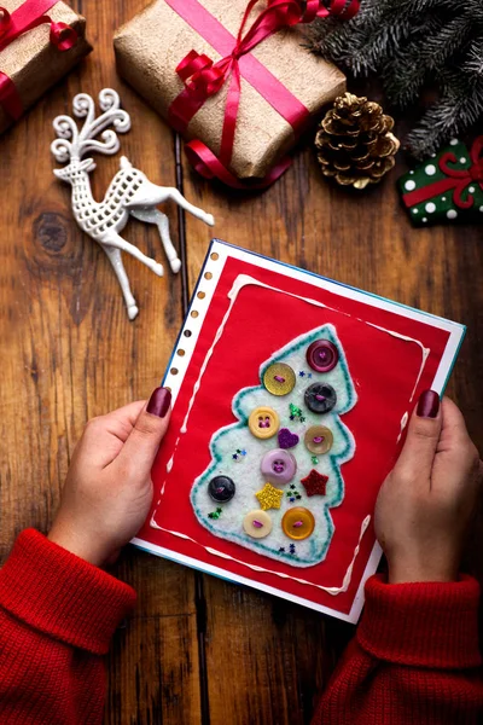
Q1. Would you mind estimating how wide the handmade greeting card at <286, 425> is? In mm, please. Digits only.
A1. 144

Q2. How long is the white reindeer ornament at <118, 190> from one end to the other? In mm, please. Digits only.
A2. 142

Q3. need width of the reindeer antler at <91, 127>
In mm, please. Digits only.
A3. 43

Q4. Say the depth of the handmade greeting card at <286, 425>. In mm, please. Digits only.
A4. 683

